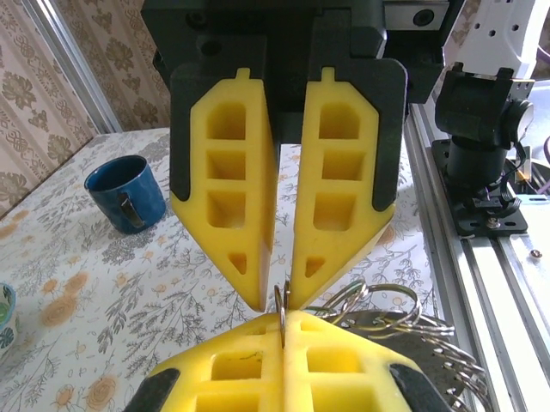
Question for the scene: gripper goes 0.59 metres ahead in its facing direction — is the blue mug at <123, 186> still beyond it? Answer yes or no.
no
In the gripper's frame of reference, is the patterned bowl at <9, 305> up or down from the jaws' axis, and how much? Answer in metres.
down by 0.195
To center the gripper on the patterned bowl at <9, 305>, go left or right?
left
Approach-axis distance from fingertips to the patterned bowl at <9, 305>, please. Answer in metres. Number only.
0.221
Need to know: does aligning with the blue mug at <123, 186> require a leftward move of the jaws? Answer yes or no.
yes
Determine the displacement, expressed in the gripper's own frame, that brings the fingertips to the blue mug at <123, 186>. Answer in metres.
left by 0.205, down by 0.095, forward by 0.332
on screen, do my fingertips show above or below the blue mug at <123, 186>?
below
